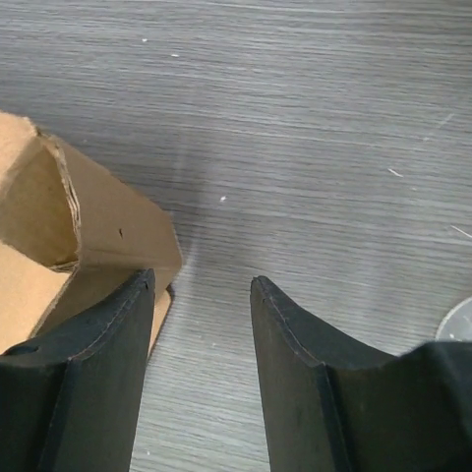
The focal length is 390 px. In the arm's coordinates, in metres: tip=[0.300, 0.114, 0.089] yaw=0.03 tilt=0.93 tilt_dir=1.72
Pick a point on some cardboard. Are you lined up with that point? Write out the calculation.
Cardboard: at (15, 231)
Spot straight below the gripper: (223, 272)
Error right in the image ≈ -0.040 m
Error up in the image ≈ 0.016 m
Image right, in the arm's axes = (cos(yaw), sin(yaw)) = (cos(0.03), sin(0.03)) = (1.000, 0.030)
Image up, in the arm's axes = (-sin(yaw), cos(yaw)) = (-0.030, 1.000)
Move = error right × image right + error up × image up = -0.040 × (1.000, 0.030) + 0.016 × (-0.030, 1.000) = (-0.040, 0.015) m
Goal = tip + move = (0.300, 0.114) + (-0.040, 0.015) = (0.260, 0.129) m
Length of the move = √((-0.040)² + 0.015²) = 0.043 m
Lined up (within 0.02 m)? 0.043 ≥ 0.02, so no
